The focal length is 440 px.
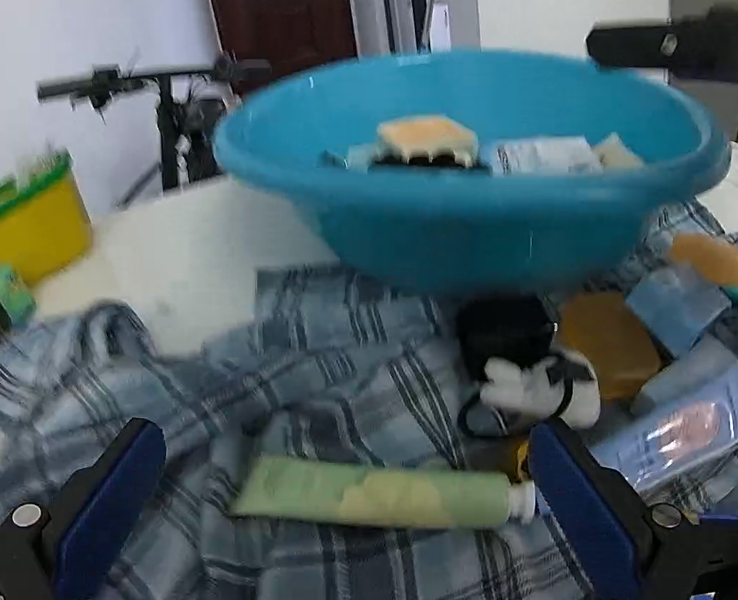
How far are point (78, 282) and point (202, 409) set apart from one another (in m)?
0.237

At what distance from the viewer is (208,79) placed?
2.406 feet

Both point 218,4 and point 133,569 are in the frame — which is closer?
point 133,569

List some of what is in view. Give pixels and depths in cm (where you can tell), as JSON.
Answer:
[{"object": "orange soap bar", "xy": [613, 339], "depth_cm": 19.0}, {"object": "pale green tube", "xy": [378, 498], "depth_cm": 15.0}, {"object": "blue basin", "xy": [463, 218]}, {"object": "plaid cloth", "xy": [349, 598], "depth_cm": 13.2}]

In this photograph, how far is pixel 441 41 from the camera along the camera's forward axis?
7.129ft

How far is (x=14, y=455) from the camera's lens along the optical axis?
0.424ft

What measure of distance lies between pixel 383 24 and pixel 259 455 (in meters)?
3.268

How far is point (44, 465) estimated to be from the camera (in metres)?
0.130

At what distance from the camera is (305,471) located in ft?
0.533

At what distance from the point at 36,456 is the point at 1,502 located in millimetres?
31

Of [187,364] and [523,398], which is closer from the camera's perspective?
[523,398]

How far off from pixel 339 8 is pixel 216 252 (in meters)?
3.915

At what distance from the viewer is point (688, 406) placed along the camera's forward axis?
5.64 inches

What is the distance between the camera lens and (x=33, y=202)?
0.283m

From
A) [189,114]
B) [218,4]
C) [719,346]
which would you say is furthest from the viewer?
[218,4]

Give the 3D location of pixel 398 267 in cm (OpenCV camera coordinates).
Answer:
(1.5, -1.7, 22.4)

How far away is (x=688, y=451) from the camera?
0.445ft

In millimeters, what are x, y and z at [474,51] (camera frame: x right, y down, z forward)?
(109, -247, 380)
